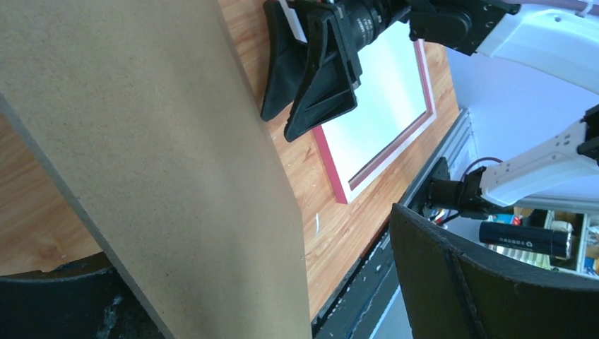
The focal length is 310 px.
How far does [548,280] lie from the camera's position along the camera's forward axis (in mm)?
61

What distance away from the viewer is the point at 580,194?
779mm

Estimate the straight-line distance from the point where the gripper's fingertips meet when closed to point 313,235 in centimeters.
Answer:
29.0

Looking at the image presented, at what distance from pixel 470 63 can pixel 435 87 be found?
0.17m

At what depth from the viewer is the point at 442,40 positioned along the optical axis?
0.973 ft

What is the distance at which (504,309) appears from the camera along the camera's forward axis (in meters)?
0.06

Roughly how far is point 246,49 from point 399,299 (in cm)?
53.0

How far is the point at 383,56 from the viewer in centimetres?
52.3

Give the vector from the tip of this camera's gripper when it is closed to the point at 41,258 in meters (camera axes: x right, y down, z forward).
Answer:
(-0.197, 0.048, 0.077)

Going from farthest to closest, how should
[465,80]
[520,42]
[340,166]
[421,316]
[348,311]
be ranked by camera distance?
[465,80]
[348,311]
[340,166]
[520,42]
[421,316]

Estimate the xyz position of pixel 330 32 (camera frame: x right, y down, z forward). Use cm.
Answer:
(2.2, -11.8, 25.8)

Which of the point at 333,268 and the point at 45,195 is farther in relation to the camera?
the point at 333,268

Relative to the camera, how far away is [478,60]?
741 mm

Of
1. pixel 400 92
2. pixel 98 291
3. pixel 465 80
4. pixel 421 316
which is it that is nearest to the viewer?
pixel 98 291

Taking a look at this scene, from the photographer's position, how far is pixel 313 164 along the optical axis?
1.389 ft

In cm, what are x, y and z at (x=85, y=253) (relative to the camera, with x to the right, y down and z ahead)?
(-17.9, 6.6, 24.6)

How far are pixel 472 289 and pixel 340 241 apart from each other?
40.4 cm

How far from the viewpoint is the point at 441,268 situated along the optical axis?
9.2cm

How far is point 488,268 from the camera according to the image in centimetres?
7.4

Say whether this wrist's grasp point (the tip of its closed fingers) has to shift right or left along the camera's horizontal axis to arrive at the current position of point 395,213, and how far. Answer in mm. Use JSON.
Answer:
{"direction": "right", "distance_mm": 42}

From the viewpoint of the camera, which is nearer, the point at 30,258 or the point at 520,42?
the point at 30,258

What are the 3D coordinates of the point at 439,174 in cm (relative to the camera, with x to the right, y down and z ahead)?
(30.4, 0.4, 69.2)

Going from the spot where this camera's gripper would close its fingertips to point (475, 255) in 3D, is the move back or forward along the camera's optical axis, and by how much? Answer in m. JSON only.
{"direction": "back", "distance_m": 0.065}

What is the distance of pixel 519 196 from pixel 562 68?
0.914 feet

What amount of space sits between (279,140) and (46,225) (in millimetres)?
237

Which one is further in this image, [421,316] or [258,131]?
[258,131]

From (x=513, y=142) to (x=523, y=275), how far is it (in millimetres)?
914
